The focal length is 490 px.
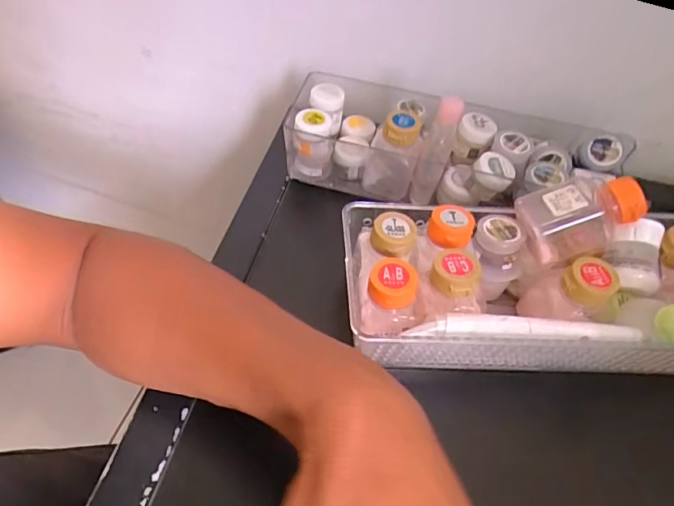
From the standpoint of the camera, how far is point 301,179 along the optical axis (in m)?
0.449

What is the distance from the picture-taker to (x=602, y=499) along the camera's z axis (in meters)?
0.389

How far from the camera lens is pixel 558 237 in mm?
347

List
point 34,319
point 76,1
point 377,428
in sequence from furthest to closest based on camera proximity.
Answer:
point 76,1, point 34,319, point 377,428

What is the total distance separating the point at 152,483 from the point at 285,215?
0.274m

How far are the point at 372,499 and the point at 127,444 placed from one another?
0.650 ft

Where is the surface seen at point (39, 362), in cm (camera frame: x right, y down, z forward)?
(-60.9, 22.3, 94.7)

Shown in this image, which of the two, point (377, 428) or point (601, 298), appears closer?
point (377, 428)

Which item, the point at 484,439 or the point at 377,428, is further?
the point at 484,439

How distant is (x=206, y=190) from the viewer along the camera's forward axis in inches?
30.90

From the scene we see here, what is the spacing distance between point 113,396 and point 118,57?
689 millimetres

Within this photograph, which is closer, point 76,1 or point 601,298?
point 601,298

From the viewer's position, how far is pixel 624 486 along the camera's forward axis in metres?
0.387

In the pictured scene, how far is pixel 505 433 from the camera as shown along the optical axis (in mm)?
399

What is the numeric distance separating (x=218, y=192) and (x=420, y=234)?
499 mm

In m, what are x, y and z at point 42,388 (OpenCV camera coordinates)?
(-0.611, 0.280, 0.961)

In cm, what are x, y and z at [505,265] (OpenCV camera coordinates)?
(11.7, 0.9, 35.2)

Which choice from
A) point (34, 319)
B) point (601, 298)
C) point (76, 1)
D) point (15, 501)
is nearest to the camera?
point (34, 319)

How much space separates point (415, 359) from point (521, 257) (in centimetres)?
11.1

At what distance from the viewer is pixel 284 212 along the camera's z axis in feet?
1.581

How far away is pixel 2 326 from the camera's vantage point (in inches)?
10.67

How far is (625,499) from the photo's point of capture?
38.5cm

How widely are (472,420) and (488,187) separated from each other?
0.606 feet
